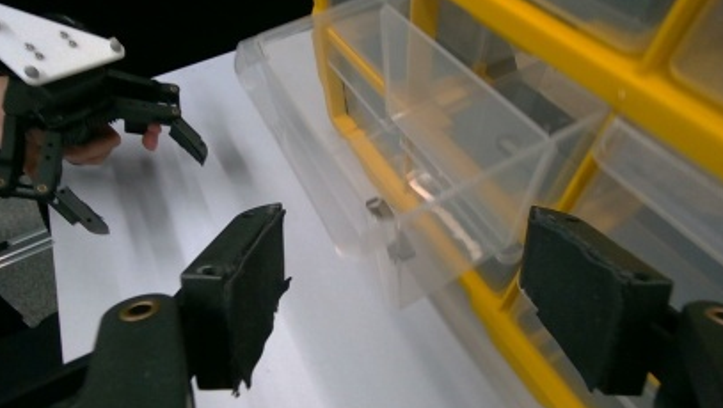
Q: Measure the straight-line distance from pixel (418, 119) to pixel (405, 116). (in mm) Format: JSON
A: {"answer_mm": 12}
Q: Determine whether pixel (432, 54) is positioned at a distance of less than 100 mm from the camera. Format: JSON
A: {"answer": false}
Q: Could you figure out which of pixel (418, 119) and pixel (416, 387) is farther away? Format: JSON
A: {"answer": "pixel (416, 387)"}
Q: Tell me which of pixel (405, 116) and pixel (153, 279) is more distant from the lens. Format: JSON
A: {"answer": "pixel (153, 279)"}
